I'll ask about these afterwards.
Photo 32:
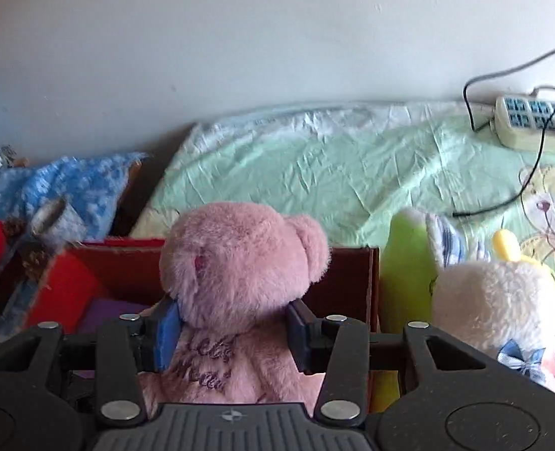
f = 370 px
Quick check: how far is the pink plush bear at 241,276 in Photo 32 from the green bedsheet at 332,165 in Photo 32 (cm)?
41.6
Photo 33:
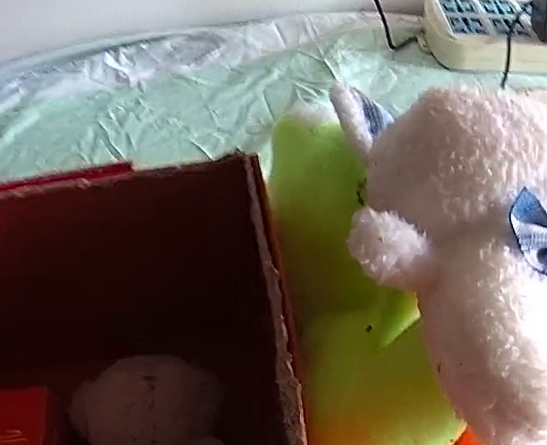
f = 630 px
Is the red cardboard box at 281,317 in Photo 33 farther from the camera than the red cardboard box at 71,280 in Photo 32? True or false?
False
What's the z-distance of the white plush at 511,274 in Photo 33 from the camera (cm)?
15.6
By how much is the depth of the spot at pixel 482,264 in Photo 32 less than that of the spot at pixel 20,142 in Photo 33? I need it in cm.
34.8
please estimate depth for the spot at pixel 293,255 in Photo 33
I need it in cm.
26.8
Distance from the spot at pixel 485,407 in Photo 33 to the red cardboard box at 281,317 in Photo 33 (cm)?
7.8
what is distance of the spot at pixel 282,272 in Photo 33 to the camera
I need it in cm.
21.7
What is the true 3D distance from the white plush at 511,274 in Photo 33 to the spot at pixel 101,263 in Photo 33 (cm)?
19.2
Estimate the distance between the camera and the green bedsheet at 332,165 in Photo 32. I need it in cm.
51.1
